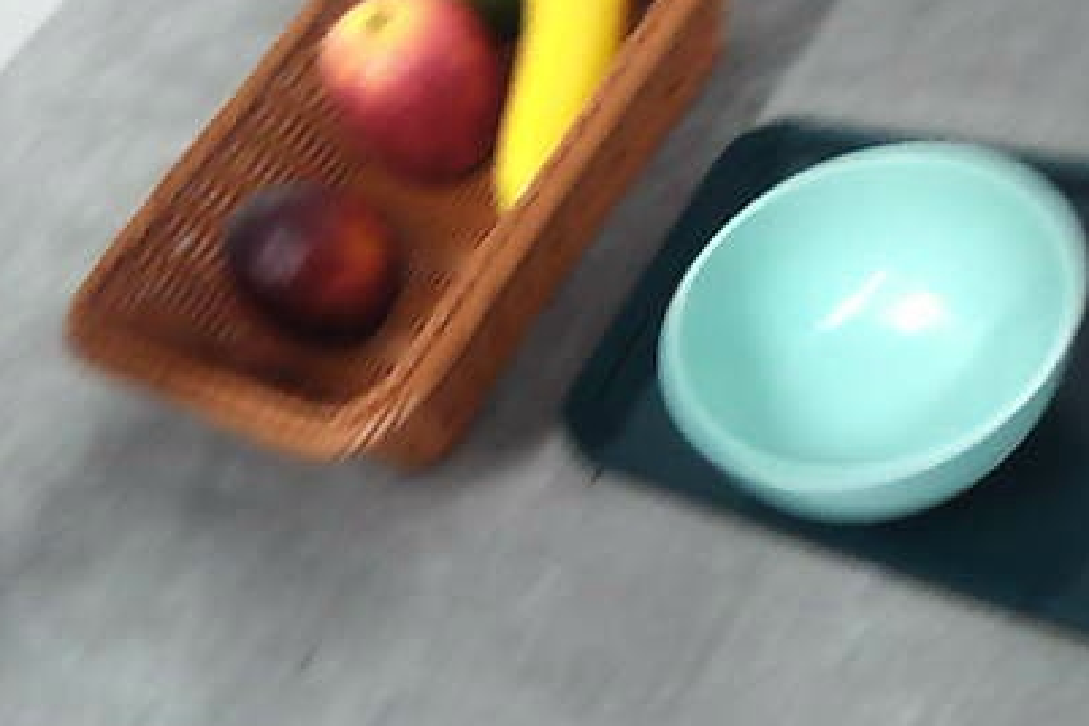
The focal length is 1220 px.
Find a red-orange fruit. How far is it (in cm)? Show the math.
Position in the image: (413, 71)
Edges: (344, 134), (490, 36)
Size in the image = sqrt((490 - 344)**2 + (134 - 36)**2) = 176 px
Actual size ~ 7.3 cm
Depth = focal length * actual size / size in the image = 1220 * 7.3 / 176 = 50.6 cm
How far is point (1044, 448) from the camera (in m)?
0.377
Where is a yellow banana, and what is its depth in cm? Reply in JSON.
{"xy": [562, 4], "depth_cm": 47.6}
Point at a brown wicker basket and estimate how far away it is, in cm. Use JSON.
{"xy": [396, 399], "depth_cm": 40.8}
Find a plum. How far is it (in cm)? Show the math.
Position in the image: (315, 255)
Edges: (227, 232), (396, 288)
Size in the image = sqrt((396 - 227)**2 + (288 - 232)**2) = 178 px
Actual size ~ 6.8 cm
Depth = focal length * actual size / size in the image = 1220 * 6.8 / 178 = 46.6 cm
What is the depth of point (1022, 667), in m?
0.347
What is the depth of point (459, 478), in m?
0.462
